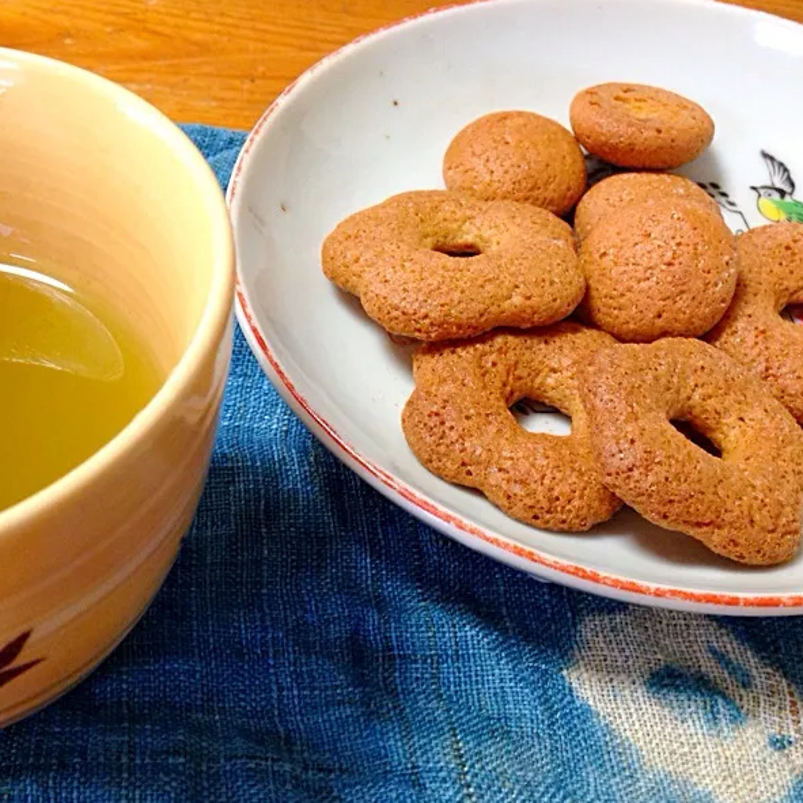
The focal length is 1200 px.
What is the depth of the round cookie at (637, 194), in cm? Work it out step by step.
Edges: (573, 225), (716, 203)
Physical size ≈ 2.6 cm
Apparent size = √((716 - 573)² + (225 - 203)²) = 145 px
Distance = focal length · physical size / apparent size = 1200 · 2.6 / 145 = 21.5 cm
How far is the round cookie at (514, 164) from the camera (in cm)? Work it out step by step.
Edges: (446, 148), (586, 179)
Physical size ≈ 2.6 cm
Apparent size = √((586 - 446)² + (179 - 148)²) = 143 px
Distance = focal length · physical size / apparent size = 1200 · 2.6 / 143 = 21.8 cm
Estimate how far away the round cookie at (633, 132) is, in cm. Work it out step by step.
Edges: (569, 122), (714, 132)
Physical size ≈ 2.7 cm
Apparent size = √((714 - 569)² + (132 - 122)²) = 145 px
Distance = focal length · physical size / apparent size = 1200 · 2.7 / 145 = 22.3 cm
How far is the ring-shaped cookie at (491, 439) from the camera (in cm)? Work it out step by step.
Edges: (401, 427), (589, 427)
Physical size ≈ 2.9 cm
Apparent size = 589 - 401 = 188 px
Distance = focal length · physical size / apparent size = 1200 · 2.9 / 188 = 18.5 cm
